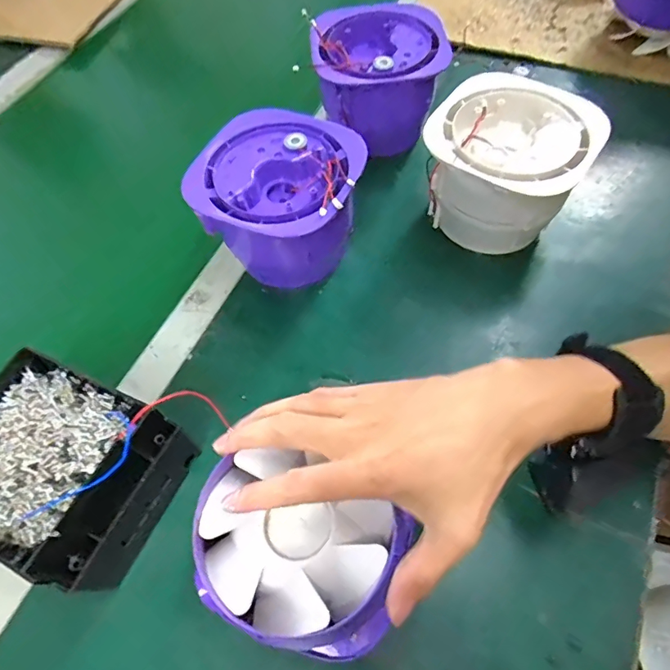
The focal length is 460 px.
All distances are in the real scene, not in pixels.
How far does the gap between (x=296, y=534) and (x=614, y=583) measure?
22.6 cm

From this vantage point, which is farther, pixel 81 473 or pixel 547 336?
pixel 547 336

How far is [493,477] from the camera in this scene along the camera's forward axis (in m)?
0.23

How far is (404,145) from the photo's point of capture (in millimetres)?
520

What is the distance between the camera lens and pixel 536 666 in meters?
0.29

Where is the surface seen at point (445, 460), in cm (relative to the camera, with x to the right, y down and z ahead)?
(5.6, 6.4, 22.9)

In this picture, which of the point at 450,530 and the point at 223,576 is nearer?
the point at 450,530

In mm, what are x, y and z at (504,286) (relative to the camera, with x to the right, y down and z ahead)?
(165, -47, 444)

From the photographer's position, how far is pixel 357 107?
0.49 m

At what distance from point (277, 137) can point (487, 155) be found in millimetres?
187

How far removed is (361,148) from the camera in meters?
0.41

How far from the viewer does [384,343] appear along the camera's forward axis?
42.1 centimetres

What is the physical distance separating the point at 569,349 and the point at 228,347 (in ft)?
0.93

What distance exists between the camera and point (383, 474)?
227 mm

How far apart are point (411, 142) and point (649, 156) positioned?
0.830ft

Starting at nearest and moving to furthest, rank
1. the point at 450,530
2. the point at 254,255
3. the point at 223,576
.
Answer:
the point at 450,530
the point at 223,576
the point at 254,255

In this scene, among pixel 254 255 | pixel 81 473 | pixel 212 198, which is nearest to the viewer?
pixel 81 473

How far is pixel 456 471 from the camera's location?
9.00 inches

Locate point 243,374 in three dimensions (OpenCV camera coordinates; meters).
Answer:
(-0.082, 0.035, 0.410)

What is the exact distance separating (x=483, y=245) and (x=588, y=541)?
0.864ft

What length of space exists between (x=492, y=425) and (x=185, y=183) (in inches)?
12.55

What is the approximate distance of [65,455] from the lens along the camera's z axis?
31.0 centimetres

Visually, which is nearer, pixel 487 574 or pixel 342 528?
pixel 342 528
